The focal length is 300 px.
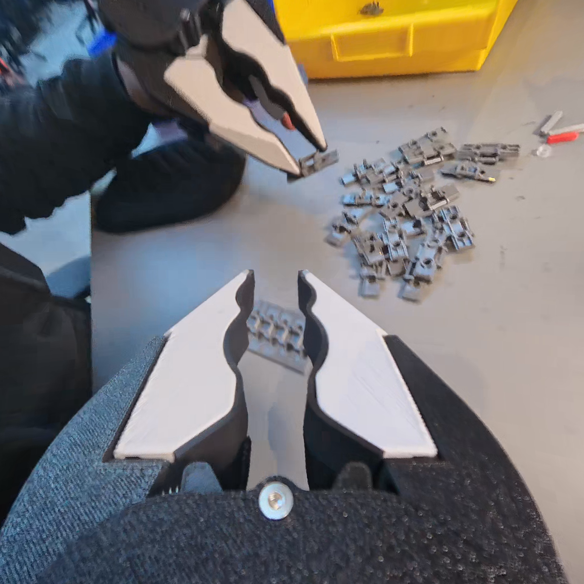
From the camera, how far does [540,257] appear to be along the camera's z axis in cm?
19.0

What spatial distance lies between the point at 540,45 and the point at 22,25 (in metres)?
6.117

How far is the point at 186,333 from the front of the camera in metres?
0.093

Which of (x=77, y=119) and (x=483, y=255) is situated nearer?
(x=483, y=255)

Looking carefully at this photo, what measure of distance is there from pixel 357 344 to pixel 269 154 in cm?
15.6

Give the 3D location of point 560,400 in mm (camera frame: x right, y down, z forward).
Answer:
(129, 53, 151)

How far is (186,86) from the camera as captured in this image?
0.633ft

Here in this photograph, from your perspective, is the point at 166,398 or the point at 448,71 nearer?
the point at 166,398

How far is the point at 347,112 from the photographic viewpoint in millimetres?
326

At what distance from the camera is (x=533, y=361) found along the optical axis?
0.535ft

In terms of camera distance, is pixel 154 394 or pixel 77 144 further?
pixel 77 144

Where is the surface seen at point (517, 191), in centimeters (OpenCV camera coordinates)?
(15.3, -6.8, 21.8)

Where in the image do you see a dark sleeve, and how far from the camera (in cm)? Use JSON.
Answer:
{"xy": [16, 161], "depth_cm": 31.0}

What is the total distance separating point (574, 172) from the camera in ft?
0.700

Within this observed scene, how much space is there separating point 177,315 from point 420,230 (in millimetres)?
201

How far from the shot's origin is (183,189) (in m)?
0.311

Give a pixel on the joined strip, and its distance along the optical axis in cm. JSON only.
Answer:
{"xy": [278, 333], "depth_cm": 21.5}

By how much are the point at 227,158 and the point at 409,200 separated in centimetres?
18.8

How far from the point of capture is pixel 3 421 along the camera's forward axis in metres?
0.176
